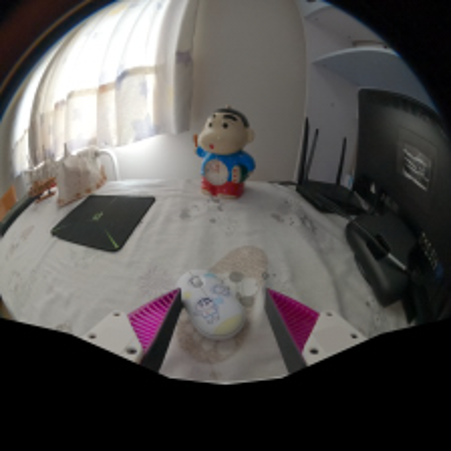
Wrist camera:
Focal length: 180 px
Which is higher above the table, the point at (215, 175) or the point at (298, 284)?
the point at (215, 175)
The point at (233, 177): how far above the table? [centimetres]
around 5.9 centimeters
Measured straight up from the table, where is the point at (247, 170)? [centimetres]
around 7.6 centimeters
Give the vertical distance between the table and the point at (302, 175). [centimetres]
around 5.8 centimeters
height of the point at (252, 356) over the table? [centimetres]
around 0.0 centimeters
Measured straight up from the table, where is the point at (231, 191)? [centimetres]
around 2.1 centimeters
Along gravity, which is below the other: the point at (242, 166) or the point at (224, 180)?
the point at (224, 180)
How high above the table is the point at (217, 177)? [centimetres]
around 5.3 centimeters
